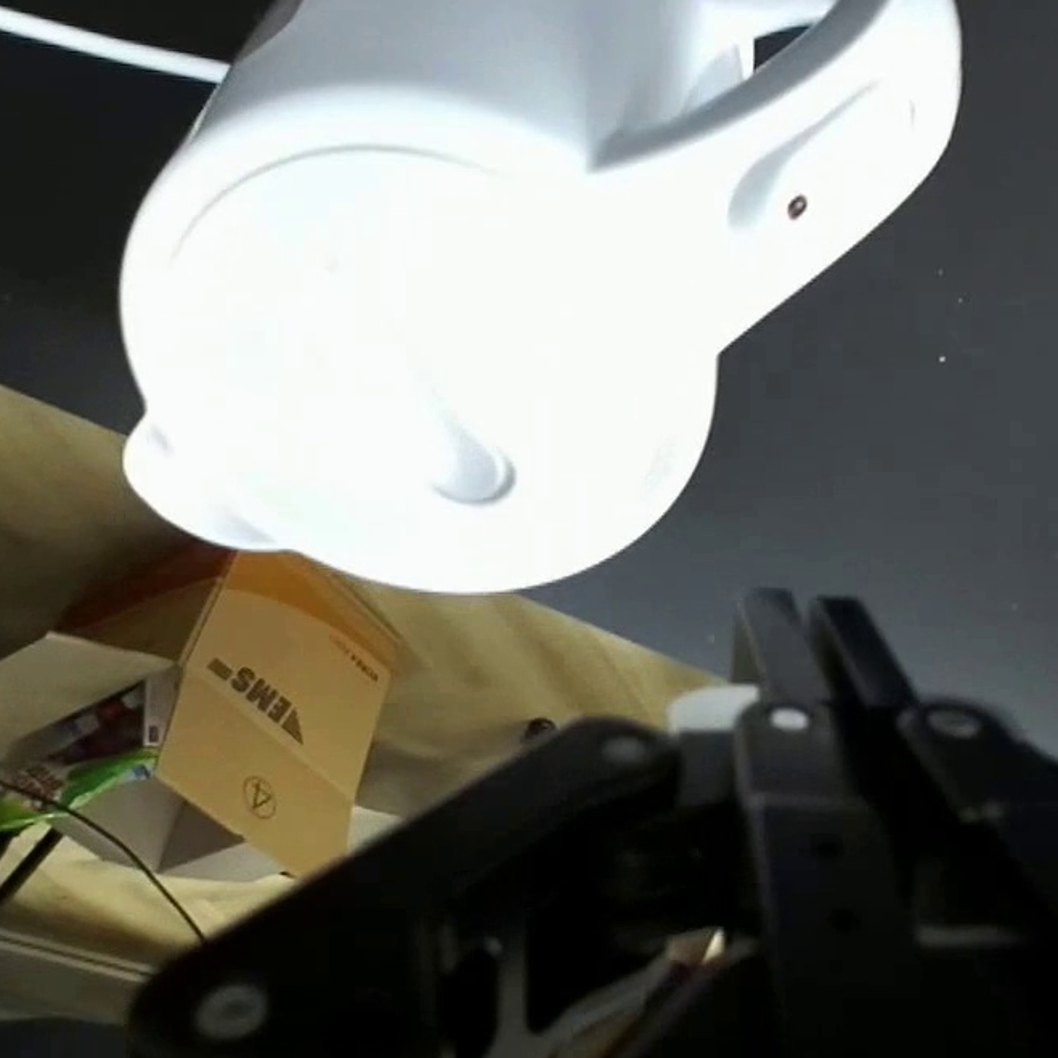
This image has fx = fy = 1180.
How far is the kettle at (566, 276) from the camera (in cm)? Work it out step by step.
Physical size: about 13.6 cm
Endpoints: (121, 276), (814, 276)
Size in pixels = 814 - 121 = 693 px
Distance from the camera = focal length * physical size / size in pixels = 1180 * 13.6 / 693 = 23.2 cm
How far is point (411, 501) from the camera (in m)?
0.258
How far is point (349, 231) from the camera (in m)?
0.216
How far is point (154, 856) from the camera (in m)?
1.686
